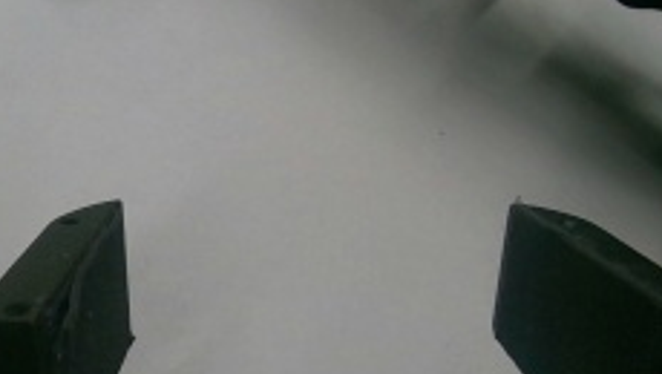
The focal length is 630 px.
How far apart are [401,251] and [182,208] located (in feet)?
0.261

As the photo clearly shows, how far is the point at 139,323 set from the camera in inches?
6.55

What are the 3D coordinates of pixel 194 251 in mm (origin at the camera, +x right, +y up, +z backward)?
(-42, -20, -187)

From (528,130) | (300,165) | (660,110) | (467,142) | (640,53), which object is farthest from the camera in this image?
(640,53)

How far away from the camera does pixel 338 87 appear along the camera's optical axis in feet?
0.854

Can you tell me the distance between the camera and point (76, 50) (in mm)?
211

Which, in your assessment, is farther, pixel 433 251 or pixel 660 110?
pixel 660 110

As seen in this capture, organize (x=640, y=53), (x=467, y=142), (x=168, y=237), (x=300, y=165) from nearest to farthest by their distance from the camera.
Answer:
(x=168, y=237) → (x=300, y=165) → (x=467, y=142) → (x=640, y=53)

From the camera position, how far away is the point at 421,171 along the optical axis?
25.4 cm

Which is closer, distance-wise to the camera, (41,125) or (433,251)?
(41,125)

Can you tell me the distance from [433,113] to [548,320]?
0.188 meters

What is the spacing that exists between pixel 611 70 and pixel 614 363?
31.9 centimetres

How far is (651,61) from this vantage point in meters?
0.395

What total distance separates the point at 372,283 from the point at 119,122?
0.100m

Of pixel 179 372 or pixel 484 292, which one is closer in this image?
pixel 179 372

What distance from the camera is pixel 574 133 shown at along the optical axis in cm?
31.7

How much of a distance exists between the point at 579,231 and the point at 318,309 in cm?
11.1

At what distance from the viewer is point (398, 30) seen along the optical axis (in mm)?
302

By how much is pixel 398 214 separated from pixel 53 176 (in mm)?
122

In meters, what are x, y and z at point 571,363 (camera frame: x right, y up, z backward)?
(0.034, -0.025, -0.091)

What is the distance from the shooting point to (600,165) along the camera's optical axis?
0.311 m

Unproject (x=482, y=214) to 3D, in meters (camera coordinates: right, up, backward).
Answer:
(0.058, -0.011, -0.256)

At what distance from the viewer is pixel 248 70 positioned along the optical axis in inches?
9.58
